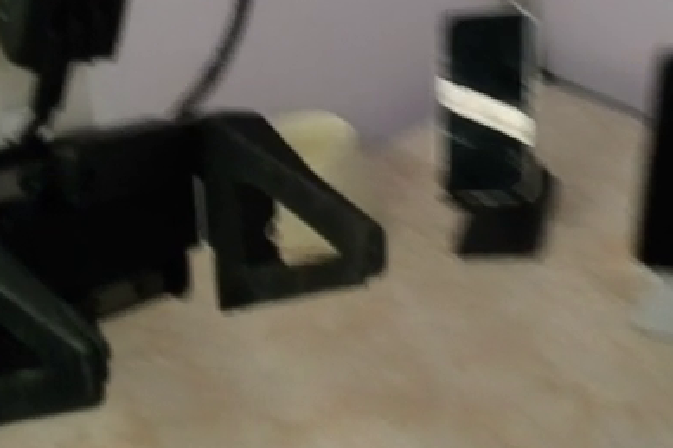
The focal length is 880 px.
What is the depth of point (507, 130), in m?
0.666
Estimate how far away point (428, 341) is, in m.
0.613
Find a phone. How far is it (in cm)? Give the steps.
Pixel: (490, 51)
Edge pixels: (485, 13), (490, 205)
Apparent size = √((490 - 485)² + (205 - 13)²) = 192 px
Actual size ≈ 14.8 cm
Distance = focal length × actual size / apparent size = 880 × 14.8 / 192 = 67.8 cm
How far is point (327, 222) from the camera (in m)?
0.257
